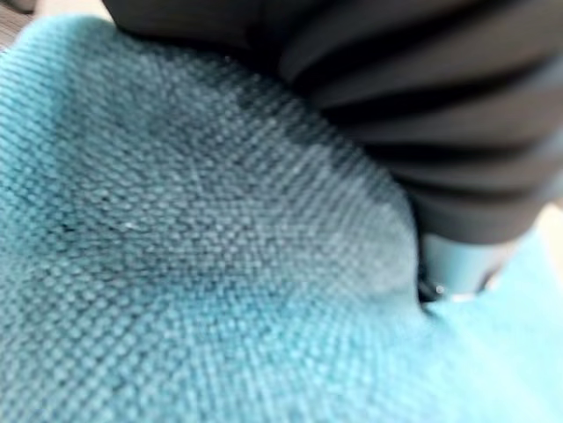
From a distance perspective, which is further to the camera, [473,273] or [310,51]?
[473,273]

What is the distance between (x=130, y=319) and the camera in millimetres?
55

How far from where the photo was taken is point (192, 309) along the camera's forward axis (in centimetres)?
6.2

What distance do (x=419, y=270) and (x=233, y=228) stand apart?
2.02 inches

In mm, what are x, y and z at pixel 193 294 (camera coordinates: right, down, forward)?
(-22, 15, 63)

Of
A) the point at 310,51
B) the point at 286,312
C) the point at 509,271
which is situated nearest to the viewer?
the point at 310,51

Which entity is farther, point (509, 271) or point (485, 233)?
point (509, 271)

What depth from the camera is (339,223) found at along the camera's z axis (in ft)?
0.216

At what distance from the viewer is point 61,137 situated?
5.8cm

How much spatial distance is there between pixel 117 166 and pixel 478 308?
0.107 metres

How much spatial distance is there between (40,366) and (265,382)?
0.045m

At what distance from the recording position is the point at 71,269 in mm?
53

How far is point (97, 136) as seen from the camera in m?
0.063

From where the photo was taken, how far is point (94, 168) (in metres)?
0.060

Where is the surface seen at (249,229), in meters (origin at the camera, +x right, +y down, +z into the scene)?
(-0.009, 0.000, 0.067)

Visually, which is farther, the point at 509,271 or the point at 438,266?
the point at 509,271

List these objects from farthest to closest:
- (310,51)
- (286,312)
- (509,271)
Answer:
1. (509,271)
2. (286,312)
3. (310,51)

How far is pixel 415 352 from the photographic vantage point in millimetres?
61

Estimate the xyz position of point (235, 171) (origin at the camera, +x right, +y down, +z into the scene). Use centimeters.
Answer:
(-1.3, -1.4, 6.8)

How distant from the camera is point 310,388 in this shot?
80 mm

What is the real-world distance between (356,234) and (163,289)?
0.045m

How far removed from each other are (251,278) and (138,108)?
0.159 ft
